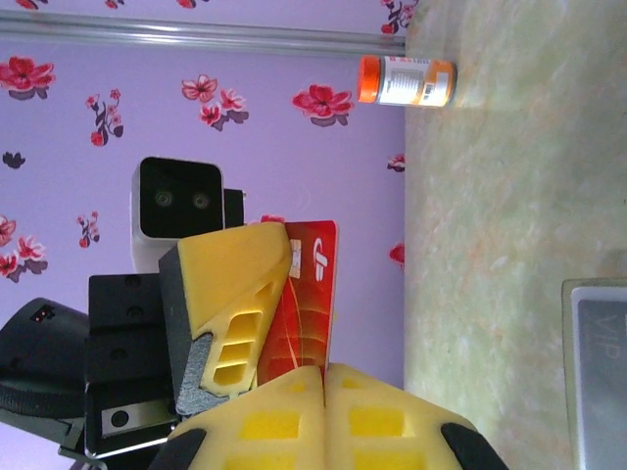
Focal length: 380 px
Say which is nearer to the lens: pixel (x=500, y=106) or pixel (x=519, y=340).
pixel (x=519, y=340)
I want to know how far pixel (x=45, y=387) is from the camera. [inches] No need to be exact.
about 8 inches
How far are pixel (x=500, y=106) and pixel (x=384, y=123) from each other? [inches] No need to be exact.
about 17 inches
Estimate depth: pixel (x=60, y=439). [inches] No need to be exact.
about 9 inches
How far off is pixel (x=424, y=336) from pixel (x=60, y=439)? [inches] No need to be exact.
about 16 inches
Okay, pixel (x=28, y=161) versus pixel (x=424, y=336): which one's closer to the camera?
pixel (x=424, y=336)
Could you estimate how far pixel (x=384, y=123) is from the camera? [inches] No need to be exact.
about 29 inches
